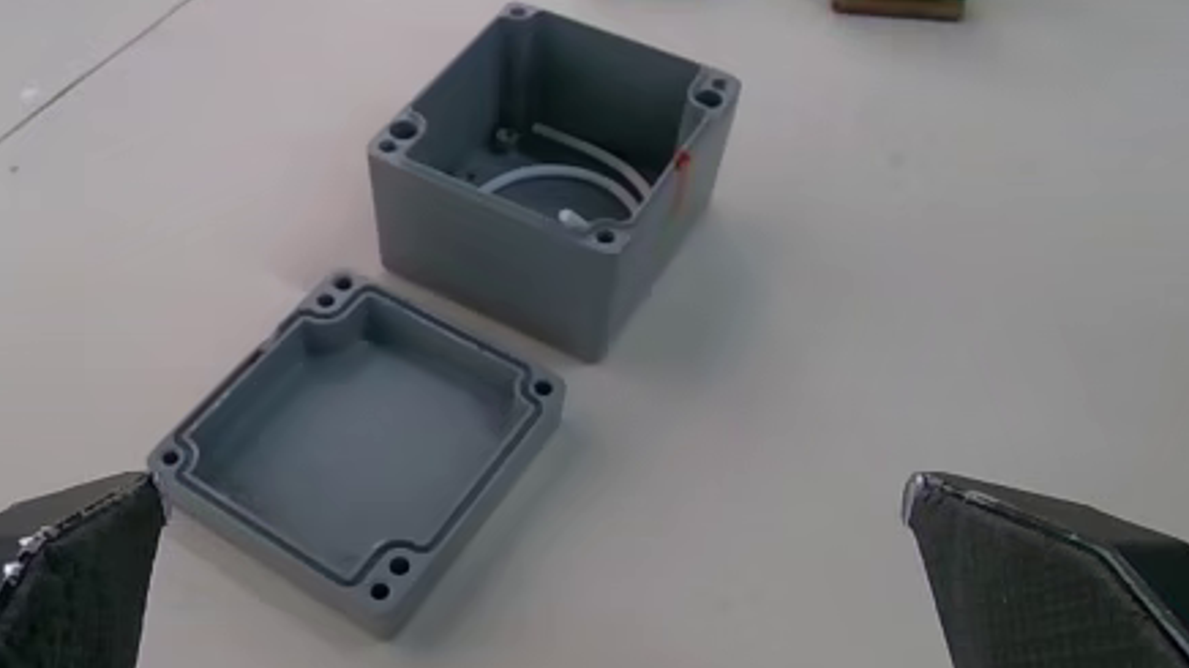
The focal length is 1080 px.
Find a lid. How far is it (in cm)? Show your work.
Location: (355, 453)
Edges: (238, 366), (489, 520)
Span in pixels = √((489 - 238)² + (520 - 366)²) = 294 px
Real span ≈ 7.3 cm
Depth = focal length × real span / span in pixels = 1080 × 7.3 / 294 = 26.8 cm
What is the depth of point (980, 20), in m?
0.37
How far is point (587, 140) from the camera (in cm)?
32.5
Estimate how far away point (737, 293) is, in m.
0.30
